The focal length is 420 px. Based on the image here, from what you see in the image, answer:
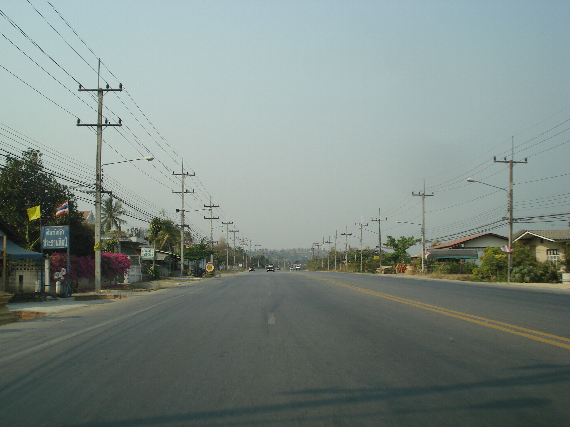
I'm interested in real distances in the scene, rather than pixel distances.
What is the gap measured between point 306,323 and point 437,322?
3.10m

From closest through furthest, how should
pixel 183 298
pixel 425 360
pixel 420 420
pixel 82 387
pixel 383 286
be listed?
pixel 420 420 < pixel 82 387 < pixel 425 360 < pixel 183 298 < pixel 383 286

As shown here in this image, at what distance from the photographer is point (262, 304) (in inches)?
577

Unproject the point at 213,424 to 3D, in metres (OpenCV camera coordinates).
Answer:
(-0.70, 2.04, 4.09)

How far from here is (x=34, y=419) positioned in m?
4.28

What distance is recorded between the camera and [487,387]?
502 cm

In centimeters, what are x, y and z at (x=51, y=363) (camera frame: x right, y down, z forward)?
(-364, 234, 657)

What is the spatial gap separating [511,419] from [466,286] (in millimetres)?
24998

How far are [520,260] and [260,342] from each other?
37421 mm

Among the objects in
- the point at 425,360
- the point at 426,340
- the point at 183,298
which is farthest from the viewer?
the point at 183,298

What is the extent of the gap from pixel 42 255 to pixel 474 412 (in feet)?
68.7

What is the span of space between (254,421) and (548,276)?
3773 cm

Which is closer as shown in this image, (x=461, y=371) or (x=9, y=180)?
(x=461, y=371)

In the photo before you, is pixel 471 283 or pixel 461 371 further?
pixel 471 283

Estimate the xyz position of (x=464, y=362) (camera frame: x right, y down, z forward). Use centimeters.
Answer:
(263, 218, 618)

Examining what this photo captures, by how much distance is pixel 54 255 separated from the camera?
22781 millimetres

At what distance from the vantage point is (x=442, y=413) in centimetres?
430

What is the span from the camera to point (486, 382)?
17.0 feet

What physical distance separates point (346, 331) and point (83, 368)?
5026mm

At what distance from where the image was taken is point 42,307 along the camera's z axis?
625 inches

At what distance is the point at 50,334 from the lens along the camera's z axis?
368 inches

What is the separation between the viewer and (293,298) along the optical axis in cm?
1697

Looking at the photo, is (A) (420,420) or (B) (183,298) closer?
(A) (420,420)
